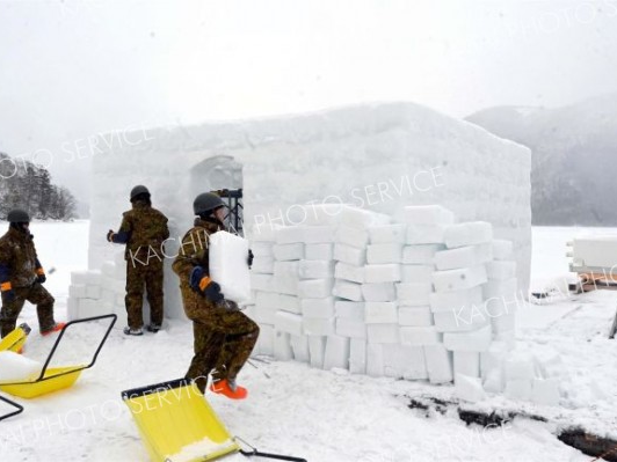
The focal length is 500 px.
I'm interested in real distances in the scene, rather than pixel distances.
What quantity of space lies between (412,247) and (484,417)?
4.71 ft

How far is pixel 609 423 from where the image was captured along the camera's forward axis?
3.49m

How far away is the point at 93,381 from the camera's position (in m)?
4.59

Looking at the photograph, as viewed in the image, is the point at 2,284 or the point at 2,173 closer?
the point at 2,284

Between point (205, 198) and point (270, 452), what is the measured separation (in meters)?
1.82

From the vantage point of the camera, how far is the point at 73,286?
21.9 feet

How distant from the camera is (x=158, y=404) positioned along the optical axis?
3.06m

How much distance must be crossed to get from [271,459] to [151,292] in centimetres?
359

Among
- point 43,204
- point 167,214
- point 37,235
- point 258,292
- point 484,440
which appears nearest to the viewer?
point 484,440

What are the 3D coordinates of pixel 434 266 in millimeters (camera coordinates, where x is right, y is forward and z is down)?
(1069, 4262, 306)

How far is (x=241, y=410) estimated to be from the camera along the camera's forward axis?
3.81m

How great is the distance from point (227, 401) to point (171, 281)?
2.90 meters

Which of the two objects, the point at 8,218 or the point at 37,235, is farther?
the point at 37,235

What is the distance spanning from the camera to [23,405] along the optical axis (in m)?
3.87

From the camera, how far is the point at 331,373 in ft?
14.8

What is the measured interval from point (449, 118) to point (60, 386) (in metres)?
5.35

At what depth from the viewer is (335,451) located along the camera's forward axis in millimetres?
3184

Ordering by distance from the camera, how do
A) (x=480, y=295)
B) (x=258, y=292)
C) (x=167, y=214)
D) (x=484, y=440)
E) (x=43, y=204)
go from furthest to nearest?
(x=43, y=204) → (x=167, y=214) → (x=258, y=292) → (x=480, y=295) → (x=484, y=440)

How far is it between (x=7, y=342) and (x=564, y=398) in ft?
16.6

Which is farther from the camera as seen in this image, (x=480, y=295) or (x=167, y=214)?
(x=167, y=214)

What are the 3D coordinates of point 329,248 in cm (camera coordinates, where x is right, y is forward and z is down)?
(20, 470, 16)

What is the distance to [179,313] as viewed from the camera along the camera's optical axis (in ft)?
21.6

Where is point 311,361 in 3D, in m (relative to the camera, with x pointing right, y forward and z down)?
(0.03, 4.74, 1.25)
